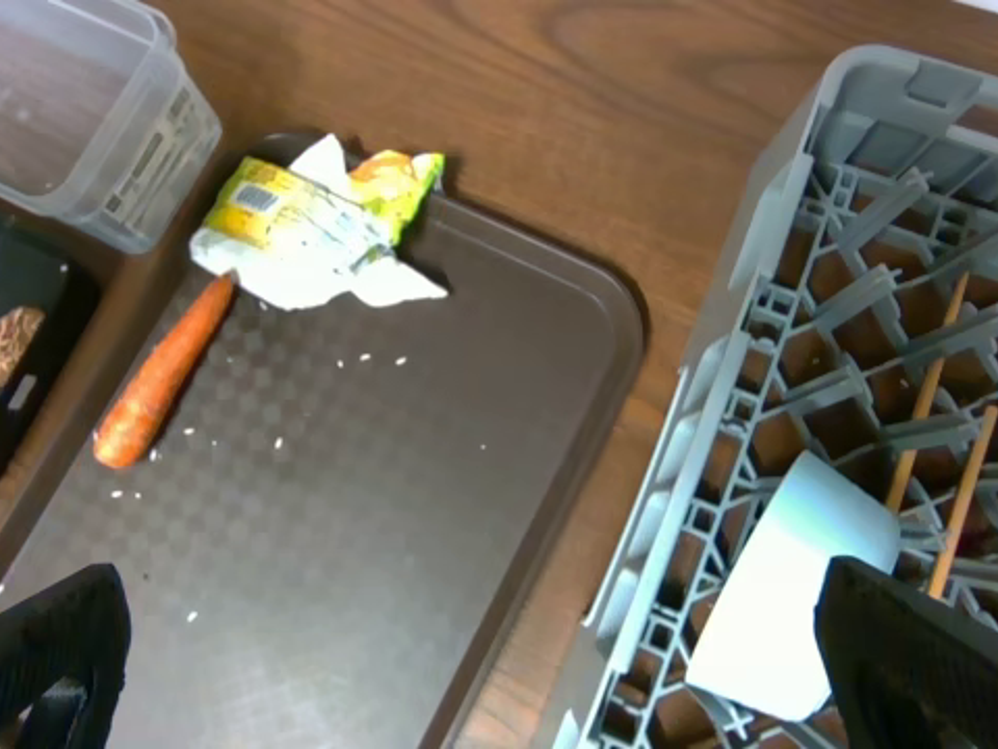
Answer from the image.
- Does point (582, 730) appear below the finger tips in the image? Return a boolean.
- True.
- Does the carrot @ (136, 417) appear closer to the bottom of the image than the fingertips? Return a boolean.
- False.
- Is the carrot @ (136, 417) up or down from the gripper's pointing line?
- Down.
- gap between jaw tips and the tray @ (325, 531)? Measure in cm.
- Approximately 32.5 cm.
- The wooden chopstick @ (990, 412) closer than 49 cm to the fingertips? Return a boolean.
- True
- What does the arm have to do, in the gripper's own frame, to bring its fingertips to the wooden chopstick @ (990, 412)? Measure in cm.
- Right by 27.6 cm; down by 9.9 cm; forward by 24.8 cm.
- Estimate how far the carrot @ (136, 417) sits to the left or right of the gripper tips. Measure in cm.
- Left by 20.3 cm.
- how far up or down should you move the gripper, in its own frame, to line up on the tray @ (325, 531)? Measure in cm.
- Down by 18.2 cm.
